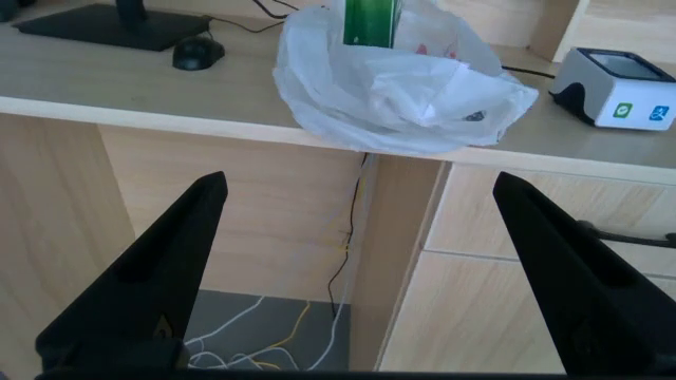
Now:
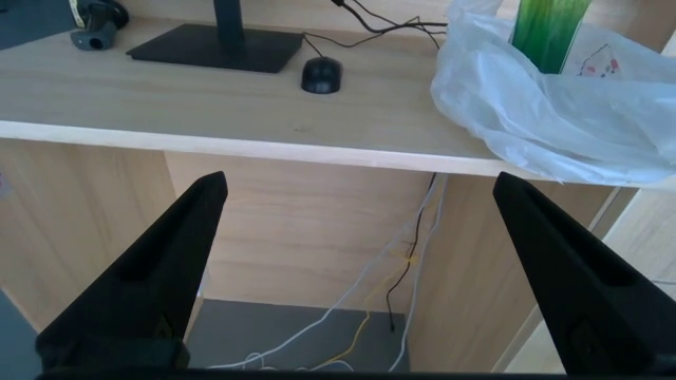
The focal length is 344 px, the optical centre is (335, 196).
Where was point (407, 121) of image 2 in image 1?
[253, 96]
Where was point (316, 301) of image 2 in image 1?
[260, 289]
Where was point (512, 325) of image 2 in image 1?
[390, 304]
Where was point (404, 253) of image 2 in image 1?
[340, 243]
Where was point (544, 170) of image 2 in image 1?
[338, 138]
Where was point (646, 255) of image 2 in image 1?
[488, 234]
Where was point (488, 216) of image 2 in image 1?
[387, 202]
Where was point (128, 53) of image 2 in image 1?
[15, 26]
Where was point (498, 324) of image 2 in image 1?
[384, 305]
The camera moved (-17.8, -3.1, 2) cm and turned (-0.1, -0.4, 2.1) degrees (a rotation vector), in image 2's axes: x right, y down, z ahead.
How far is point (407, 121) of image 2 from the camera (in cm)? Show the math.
Match in image 1: (253, 96)
Lens distortion: small
With the camera's turn undone = (253, 96) rotated by (0.1, 0.4, -2.1) degrees = (252, 99)
Parallax in x = 252 - 407 = -155 px
Pixels from centre = 252 - 335 = -83 px
Depth = (focal length × move right - pixels from centre × move ahead) / parallax = (344 × (-17.8) - (-83) × 2) / (-155) = (-6123.2 - (-166)) / (-155) = -5957.2 / (-155) = 38.4 cm
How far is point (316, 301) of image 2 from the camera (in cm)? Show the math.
Match in image 1: (260, 289)
Lens distortion: small
With the camera's turn undone = (260, 289) rotated by (0.1, 0.4, -2.1) degrees = (266, 291)
Parallax in x = 266 - 316 = -50 px
Pixels from centre = 266 - 335 = -69 px
Depth = (focal length × move right - pixels from centre × move ahead) / parallax = (344 × (-17.8) - (-69) × 2) / (-50) = (-6123.2 - (-138)) / (-50) = -5985.2 / (-50) = 119.7 cm
